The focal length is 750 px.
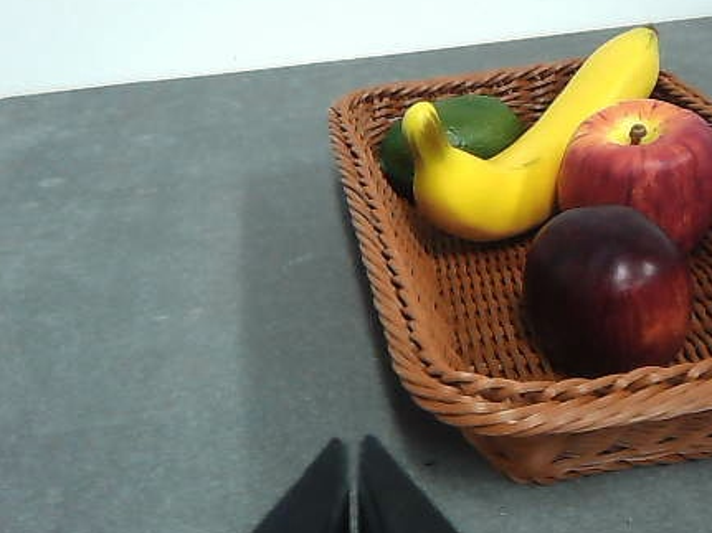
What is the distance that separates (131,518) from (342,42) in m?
0.53

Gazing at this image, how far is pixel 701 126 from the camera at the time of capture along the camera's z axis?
329 millimetres

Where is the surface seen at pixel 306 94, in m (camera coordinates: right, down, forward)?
(-0.042, -0.144, 0.632)

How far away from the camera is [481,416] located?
0.21 m

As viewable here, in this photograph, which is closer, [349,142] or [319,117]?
[349,142]

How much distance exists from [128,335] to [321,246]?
115mm

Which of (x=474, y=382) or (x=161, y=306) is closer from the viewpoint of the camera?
(x=474, y=382)

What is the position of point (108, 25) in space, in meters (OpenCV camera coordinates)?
(-0.216, -0.211, 0.661)

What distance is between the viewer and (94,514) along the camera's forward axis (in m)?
0.27

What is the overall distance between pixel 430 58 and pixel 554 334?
0.46m

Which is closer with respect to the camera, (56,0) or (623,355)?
(623,355)

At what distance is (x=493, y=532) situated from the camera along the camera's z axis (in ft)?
0.81

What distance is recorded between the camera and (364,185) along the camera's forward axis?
334mm

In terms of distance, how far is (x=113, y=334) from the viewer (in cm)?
35.8

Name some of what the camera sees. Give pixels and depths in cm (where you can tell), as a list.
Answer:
- dark purple-maroon plum (607, 291): 26.2 cm
- red apple (638, 167): 31.6 cm
- banana (526, 146): 38.1 cm
- green fruit (458, 132)
- wicker basket (588, 405): 21.0 cm

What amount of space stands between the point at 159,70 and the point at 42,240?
29.3 cm

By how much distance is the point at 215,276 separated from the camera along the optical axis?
0.40 m

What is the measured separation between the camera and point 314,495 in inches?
3.92
